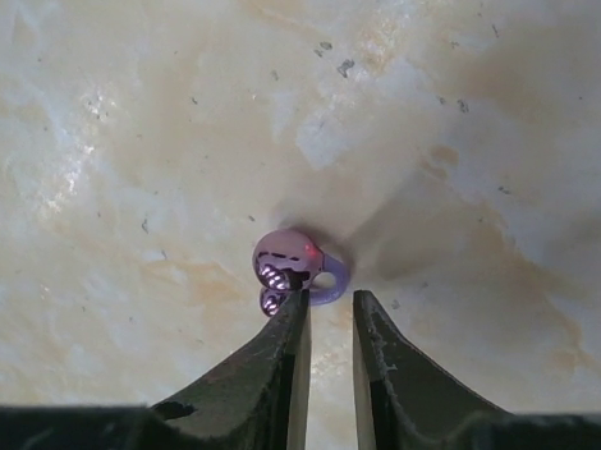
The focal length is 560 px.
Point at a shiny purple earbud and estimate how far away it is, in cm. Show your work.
Position in the image: (292, 261)
Endpoints: (257, 276), (335, 259)
Apparent size = √((335 - 257)² + (276 - 259)²) = 80 px
Physical size ≈ 2.2 cm
Depth = focal length × physical size / apparent size = 560 × 2.2 / 80 = 15.4 cm
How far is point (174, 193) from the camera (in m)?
0.166
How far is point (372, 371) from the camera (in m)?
0.090
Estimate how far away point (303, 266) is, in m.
0.147
